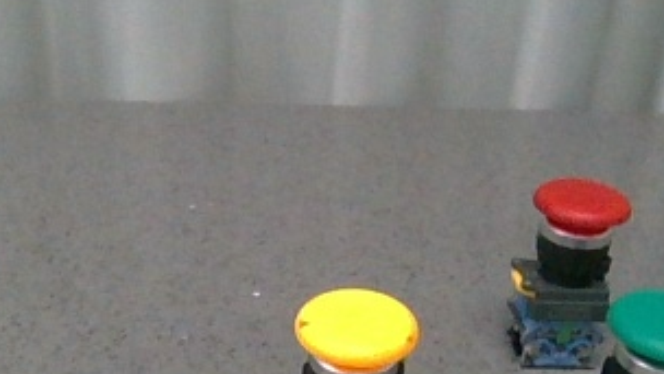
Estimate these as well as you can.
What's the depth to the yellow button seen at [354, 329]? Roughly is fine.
Somewhere near 27 centimetres.

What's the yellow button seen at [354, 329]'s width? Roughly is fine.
It's about 4 centimetres across.

